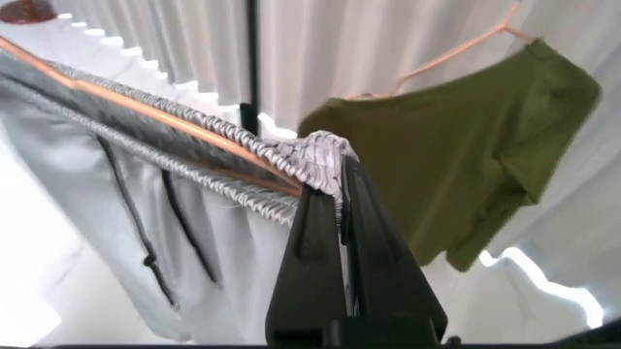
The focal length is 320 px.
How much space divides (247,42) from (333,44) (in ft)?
1.45

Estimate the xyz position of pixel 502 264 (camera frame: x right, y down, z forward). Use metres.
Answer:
(0.842, 0.388, 1.343)

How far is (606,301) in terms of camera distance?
1182 millimetres

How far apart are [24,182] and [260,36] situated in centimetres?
120.9

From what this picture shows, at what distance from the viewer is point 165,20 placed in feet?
5.26

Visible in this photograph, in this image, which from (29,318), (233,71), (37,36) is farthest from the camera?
(37,36)

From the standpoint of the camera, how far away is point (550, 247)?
118.7cm

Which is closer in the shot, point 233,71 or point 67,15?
point 233,71

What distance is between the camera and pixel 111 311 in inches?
41.62

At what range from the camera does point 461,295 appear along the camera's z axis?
123.4 cm

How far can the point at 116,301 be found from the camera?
1.08 meters

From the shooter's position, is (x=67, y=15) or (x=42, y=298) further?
(x=67, y=15)

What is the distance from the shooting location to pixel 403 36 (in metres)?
1.02

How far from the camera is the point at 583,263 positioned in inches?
45.07

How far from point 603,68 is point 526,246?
74.7cm

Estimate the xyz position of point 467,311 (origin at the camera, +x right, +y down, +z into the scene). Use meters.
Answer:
(0.612, 0.527, 1.191)

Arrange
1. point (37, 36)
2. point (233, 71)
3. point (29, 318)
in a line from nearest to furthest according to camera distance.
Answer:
point (29, 318) < point (233, 71) < point (37, 36)

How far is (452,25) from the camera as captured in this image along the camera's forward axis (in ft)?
3.01

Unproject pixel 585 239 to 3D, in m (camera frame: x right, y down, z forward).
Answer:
(0.974, 0.229, 1.080)

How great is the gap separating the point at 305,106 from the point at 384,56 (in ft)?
1.45

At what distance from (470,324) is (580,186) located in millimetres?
610

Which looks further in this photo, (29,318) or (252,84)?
(252,84)

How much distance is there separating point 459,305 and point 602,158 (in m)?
0.69
